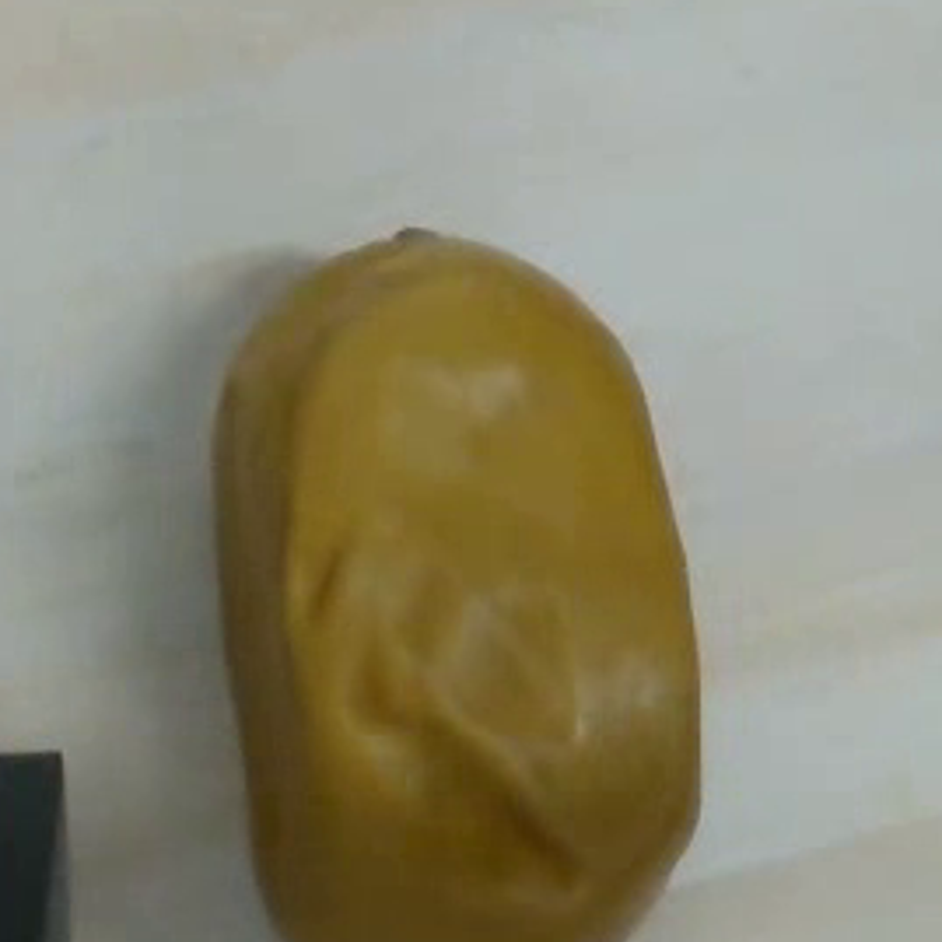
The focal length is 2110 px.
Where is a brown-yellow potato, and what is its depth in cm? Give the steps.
Location: (467, 618)
Endpoints: (229, 660), (688, 599)
Apparent size = sqrt((688 - 229)^2 + (660 - 599)^2) = 463 px
True size: about 4.6 cm
Distance from the camera = focal length * true size / apparent size = 2110 * 4.6 / 463 = 21.0 cm
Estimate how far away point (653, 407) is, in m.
0.252
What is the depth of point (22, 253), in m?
0.247
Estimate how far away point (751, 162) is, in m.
0.254
